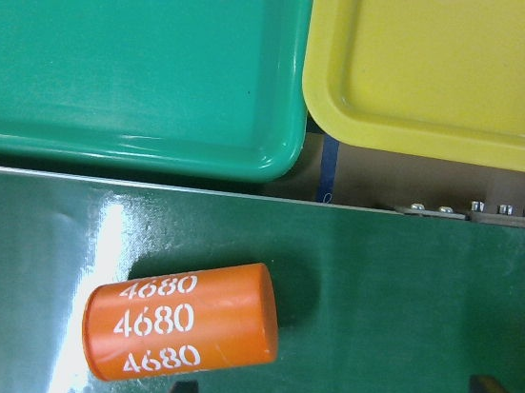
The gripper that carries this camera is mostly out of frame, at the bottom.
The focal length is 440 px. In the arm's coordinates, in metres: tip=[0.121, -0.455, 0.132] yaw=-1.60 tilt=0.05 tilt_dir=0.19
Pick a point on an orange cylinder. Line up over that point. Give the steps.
Orange cylinder: at (211, 319)
Going straight down, the gripper lands at: (323, 332)
Offset right in the image ≈ -0.051 m
Offset up in the image ≈ 0.018 m
Image right, in the arm's axes = (cos(yaw), sin(yaw)) = (cos(-1.60), sin(-1.60)) = (-0.029, -1.000)
Image up, in the arm's axes = (-sin(yaw), cos(yaw)) = (1.000, -0.029)
Move = offset right × image right + offset up × image up = -0.051 × (-0.029, -1.000) + 0.018 × (1.000, -0.029) = (0.019, 0.050) m
Target = tip + move = (0.121, -0.455) + (0.019, 0.050) = (0.140, -0.405) m
Distance to move = √(0.019² + 0.050²) = 0.053 m
Lined up before moving (within 0.02 m)? 0.053 ≥ 0.02, so no
